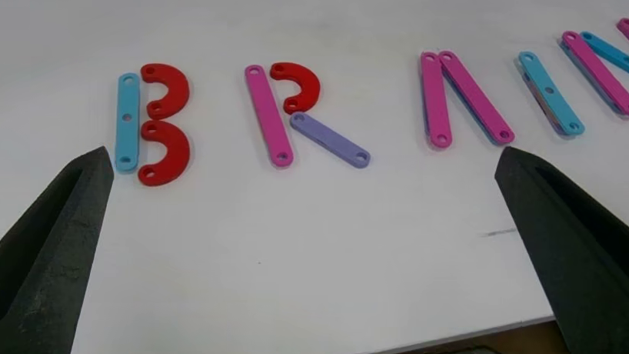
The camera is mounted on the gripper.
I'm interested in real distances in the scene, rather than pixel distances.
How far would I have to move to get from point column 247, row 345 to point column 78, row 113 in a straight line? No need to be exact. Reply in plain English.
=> Close to 27 cm.
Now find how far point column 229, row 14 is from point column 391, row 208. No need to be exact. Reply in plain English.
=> Looks like 29 cm.
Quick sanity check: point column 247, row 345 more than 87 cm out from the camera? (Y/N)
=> N.
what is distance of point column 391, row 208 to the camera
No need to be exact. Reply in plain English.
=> I'd estimate 43 cm.
